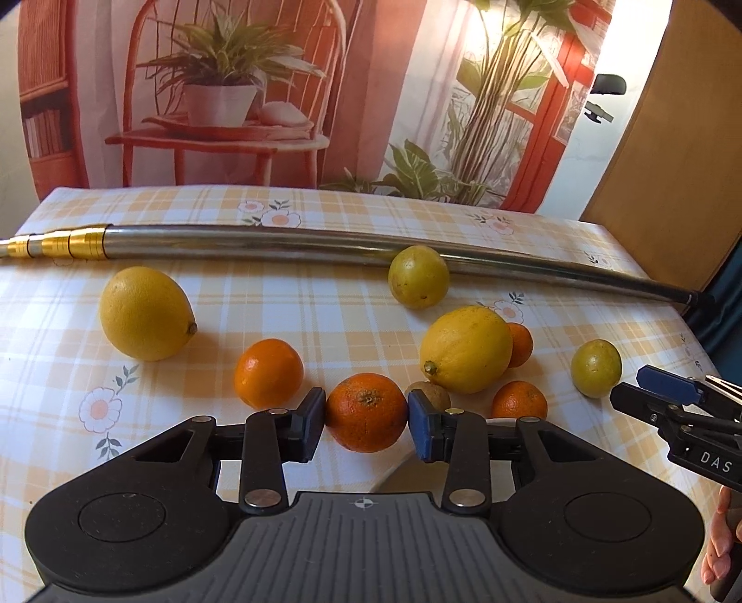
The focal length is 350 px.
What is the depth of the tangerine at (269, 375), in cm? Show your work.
Real span ≈ 3.6 cm
Edge pixels: (244, 351), (291, 397)
Apparent span = √((291 − 244)² + (397 − 351)²) = 66 px
Distance = focal length × real span ÷ apparent span = 350 × 3.6 ÷ 66 = 19.1 cm
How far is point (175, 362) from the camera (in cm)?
19.5
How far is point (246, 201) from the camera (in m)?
0.34
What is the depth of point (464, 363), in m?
0.19
